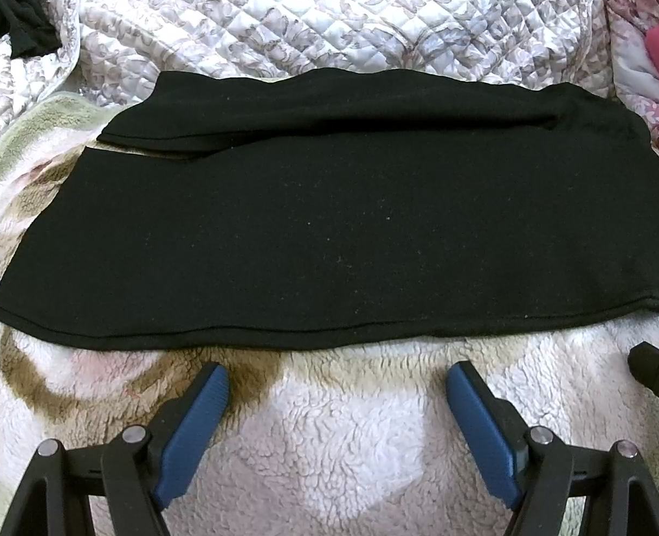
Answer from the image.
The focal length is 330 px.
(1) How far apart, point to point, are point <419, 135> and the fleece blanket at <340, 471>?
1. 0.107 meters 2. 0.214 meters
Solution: 2. 0.214 meters
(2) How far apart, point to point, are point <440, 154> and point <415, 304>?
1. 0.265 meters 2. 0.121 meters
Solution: 2. 0.121 meters
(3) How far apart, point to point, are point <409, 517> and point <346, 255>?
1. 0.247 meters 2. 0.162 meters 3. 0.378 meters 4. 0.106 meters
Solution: 4. 0.106 meters
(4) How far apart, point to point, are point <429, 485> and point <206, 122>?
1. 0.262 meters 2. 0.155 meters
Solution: 1. 0.262 meters
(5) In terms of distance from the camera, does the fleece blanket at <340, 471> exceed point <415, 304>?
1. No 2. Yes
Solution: 1. No
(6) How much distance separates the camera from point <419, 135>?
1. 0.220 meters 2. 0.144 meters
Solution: 1. 0.220 meters
